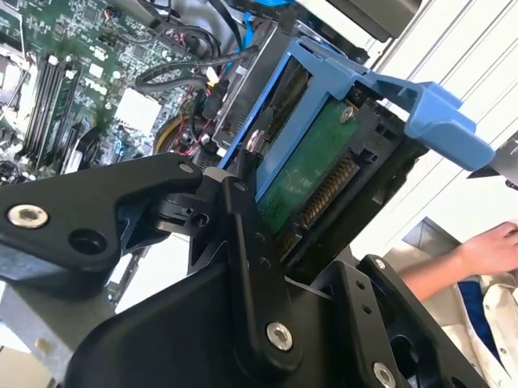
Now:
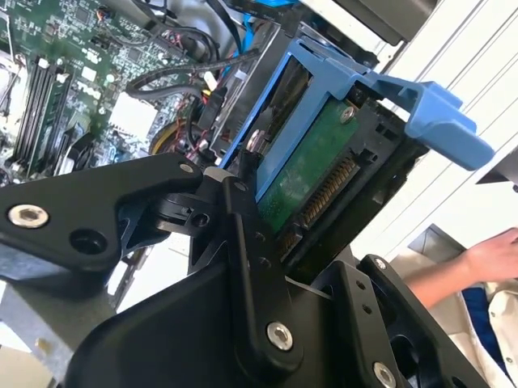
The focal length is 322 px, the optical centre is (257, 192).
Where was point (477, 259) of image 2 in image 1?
[472, 253]
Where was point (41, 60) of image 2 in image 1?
[51, 57]
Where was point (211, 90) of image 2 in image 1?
[214, 83]
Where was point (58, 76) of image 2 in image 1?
[67, 72]
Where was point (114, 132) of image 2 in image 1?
[119, 127]
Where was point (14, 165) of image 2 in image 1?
[24, 158]
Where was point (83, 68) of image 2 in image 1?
[91, 65]
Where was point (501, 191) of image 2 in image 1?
[494, 187]
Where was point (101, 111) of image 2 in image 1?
[107, 107]
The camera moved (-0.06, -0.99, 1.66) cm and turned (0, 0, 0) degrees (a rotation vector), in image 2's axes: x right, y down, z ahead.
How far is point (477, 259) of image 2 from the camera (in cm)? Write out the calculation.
Same point in image 1: (472, 253)
Lens distortion: small
With the camera's turn undone = (472, 253) rotated by (0, 0, 0) degrees = (472, 253)
Parallax in y = 253 - 259 = -6 px, too small to triangulate
Depth ≈ 63.2 cm
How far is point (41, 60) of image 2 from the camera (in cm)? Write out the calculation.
Same point in image 1: (51, 57)
Lens distortion: small
With the camera's turn undone = (51, 57) rotated by (0, 0, 0) degrees = (51, 57)
Parallax in x = 51 - 41 = 10 px
Pixels from centre = 51 - 257 = -206 px
Depth = (focal length · move right - pixels from centre · move ahead) / parallax = (322 · (-0.06) - (-206) · 1.66) / 10 = (-19.32 - (-341.96)) / 10 = 322.64 / 10 = 32.3 cm
